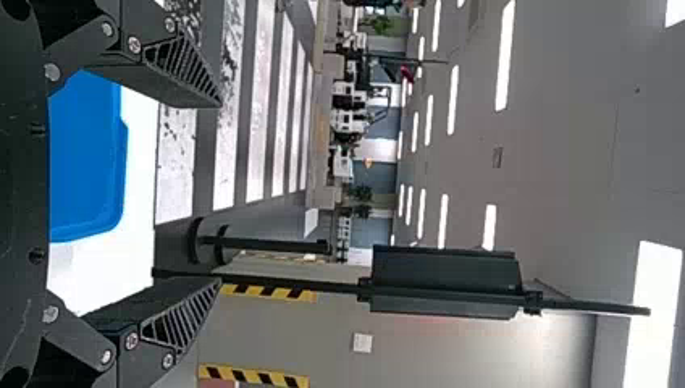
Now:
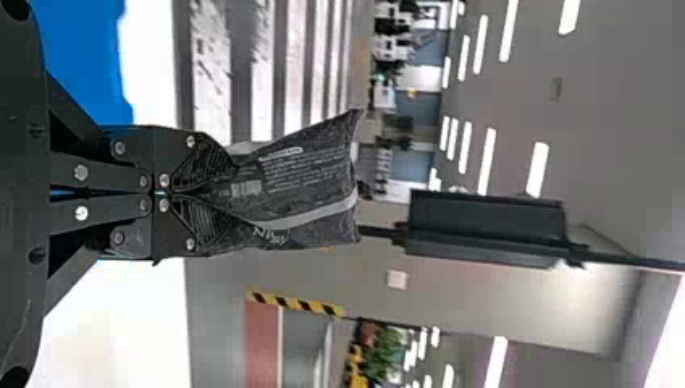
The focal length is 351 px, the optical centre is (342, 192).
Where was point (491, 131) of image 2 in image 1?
[445, 197]
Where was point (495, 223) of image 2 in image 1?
[454, 275]
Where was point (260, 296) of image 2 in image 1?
[215, 371]
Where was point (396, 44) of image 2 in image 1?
[353, 118]
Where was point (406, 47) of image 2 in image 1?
[362, 121]
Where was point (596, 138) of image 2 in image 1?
[537, 199]
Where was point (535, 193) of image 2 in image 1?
[489, 249]
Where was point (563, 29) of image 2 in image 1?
[497, 107]
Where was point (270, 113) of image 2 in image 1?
[233, 176]
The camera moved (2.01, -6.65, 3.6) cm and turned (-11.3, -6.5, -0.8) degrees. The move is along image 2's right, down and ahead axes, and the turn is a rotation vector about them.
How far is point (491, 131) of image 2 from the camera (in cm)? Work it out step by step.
Match in image 1: (445, 197)
Lens distortion: small
Corrected for the turn = (445, 197) rotated by (11.3, 6.5, 0.8) degrees = (493, 128)
Disparity in y = 128 - 131 = -3 px, too small to triangulate
Depth ≈ 623.6 cm
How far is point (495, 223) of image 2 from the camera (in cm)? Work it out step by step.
Match in image 1: (454, 275)
Lens distortion: small
Corrected for the turn = (454, 275) rotated by (11.3, 6.5, 0.8) degrees = (495, 208)
Disparity in y = 208 - 223 = -15 px
Pixels from centre = 208 - 192 = 16 px
Depth = (focal length · move down - pixels from centre · move ahead) / disparity = (351 · (-6.65) - 16 · 3.6) / (-15) = (-2334.15 - 57.6) / (-15) = -2391.75 / (-15) = 159.4 cm
